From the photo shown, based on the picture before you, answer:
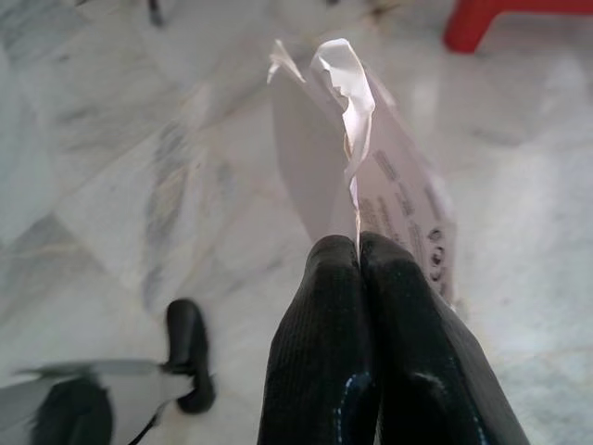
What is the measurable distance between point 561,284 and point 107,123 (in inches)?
38.17

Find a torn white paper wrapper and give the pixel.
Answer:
(357,176)

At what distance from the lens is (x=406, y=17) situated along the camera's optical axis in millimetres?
879

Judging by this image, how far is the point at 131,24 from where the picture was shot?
2.966 ft

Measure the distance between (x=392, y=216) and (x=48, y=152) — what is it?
0.979m

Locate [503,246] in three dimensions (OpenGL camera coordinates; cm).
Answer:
(37.7, -5.1, -68.2)

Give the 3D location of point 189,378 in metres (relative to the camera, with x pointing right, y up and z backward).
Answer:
(-0.173, -0.261, -0.611)

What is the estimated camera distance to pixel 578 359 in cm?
61.2

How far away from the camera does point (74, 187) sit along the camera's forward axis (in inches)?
33.12

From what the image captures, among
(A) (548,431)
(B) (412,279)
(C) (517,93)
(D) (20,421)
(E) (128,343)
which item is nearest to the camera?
(B) (412,279)

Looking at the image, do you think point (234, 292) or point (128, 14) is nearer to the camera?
point (234, 292)

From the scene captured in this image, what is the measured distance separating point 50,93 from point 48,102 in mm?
24

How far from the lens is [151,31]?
893 mm

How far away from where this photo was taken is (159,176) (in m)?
0.800

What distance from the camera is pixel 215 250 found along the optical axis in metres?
0.727

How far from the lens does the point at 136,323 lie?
725 mm

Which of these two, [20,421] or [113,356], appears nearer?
[20,421]

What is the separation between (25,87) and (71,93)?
132 mm
